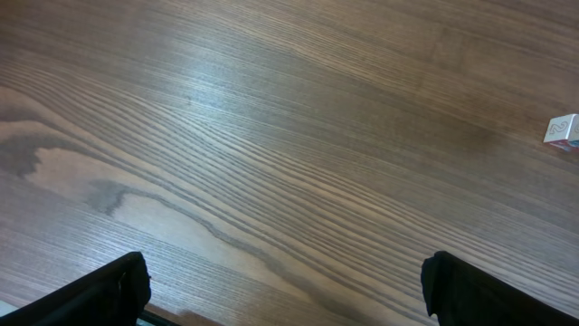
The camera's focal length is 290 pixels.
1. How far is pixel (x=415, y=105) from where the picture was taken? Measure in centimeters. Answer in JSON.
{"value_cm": 35.5}
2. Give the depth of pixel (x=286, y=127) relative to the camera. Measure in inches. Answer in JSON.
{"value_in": 14.2}
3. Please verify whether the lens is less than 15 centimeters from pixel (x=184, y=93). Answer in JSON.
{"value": false}
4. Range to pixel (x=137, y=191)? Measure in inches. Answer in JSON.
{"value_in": 14.2}
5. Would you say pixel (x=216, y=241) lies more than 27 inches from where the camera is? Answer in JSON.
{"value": false}
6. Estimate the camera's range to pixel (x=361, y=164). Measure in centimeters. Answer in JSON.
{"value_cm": 35.2}
